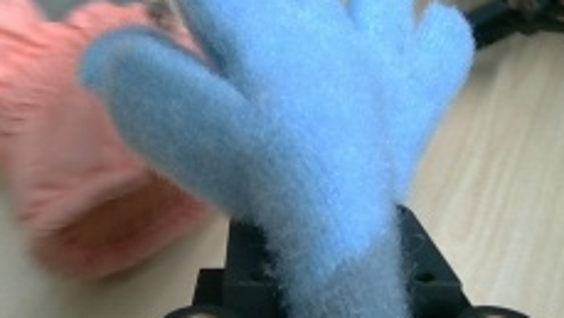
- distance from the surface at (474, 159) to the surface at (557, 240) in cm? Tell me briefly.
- Estimated: 5 cm.
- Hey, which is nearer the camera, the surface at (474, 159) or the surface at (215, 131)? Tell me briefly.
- Should be the surface at (215, 131).
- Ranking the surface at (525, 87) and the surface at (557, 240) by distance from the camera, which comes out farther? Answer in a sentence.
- The surface at (525, 87) is the more distant one.
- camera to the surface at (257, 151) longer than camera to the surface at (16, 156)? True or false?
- false
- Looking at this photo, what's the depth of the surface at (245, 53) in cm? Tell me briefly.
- 10 cm from the camera.
